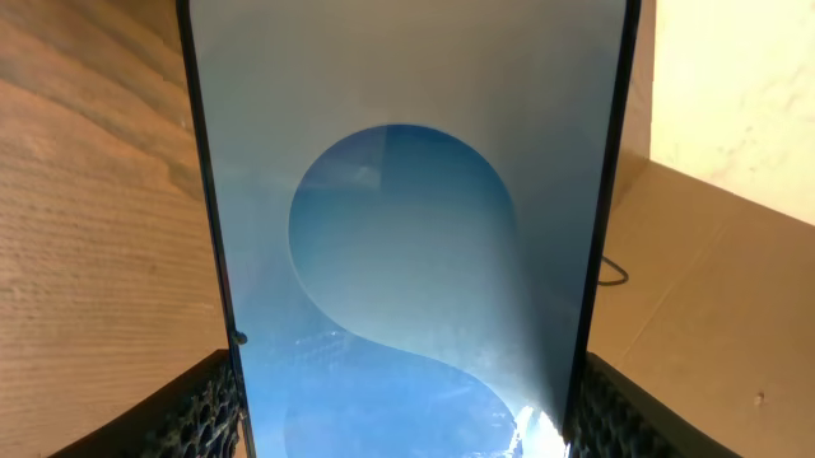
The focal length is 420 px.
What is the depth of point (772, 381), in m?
0.676
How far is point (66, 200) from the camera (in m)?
0.141
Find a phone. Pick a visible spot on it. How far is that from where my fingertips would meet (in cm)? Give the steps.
Where the fingertips would meet: pixel (406, 375), depth ≈ 9.5 cm
Phone: pixel (409, 121), depth ≈ 7.2 cm
Forward = object depth - fingertip depth = 7.2 - 9.5 = -2.3 cm
Right of the fingertips ≈ 0.1 cm
Down from the fingertips ≈ -5.3 cm
Total distance = sqrt(forward^2 + right^2 + down^2) = sqrt((-2.3)^2 + 0.1^2 + (-5.3)^2) = 5.8 cm
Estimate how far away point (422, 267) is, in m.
0.081
